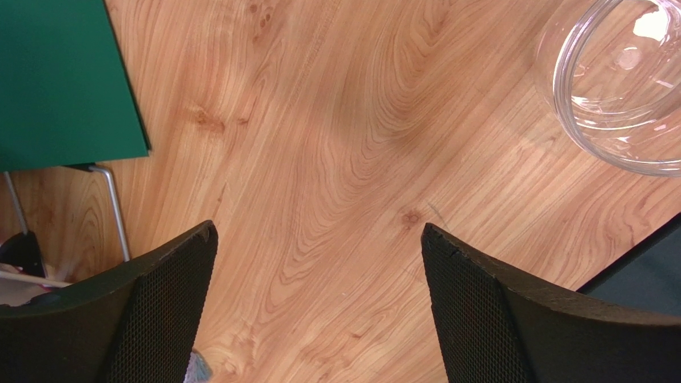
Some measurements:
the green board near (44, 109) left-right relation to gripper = left
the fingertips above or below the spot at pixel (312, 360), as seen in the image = above
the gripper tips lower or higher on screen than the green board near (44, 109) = lower
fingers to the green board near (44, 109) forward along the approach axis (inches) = 6.3
